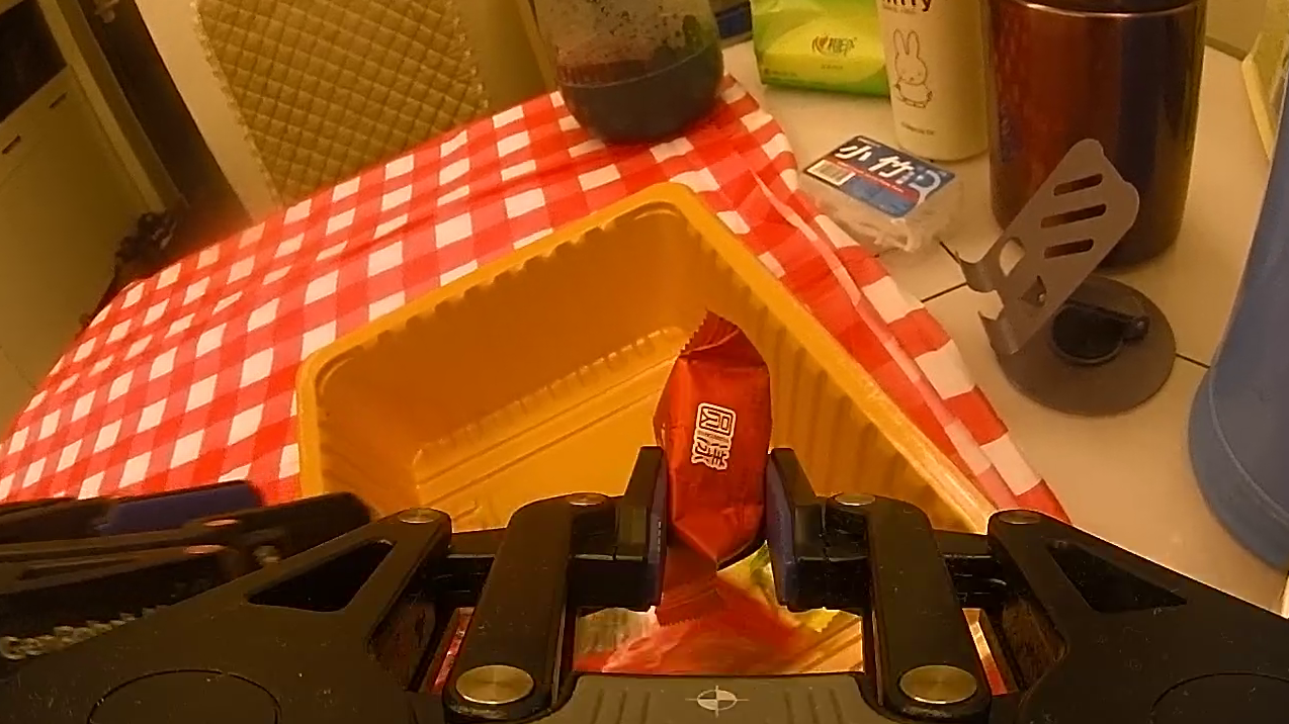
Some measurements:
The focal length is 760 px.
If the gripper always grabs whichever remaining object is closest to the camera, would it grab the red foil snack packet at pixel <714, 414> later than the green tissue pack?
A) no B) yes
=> A)
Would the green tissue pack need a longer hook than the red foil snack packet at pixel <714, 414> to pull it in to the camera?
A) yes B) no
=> A)
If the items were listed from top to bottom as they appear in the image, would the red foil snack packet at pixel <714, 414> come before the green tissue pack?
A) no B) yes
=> A)
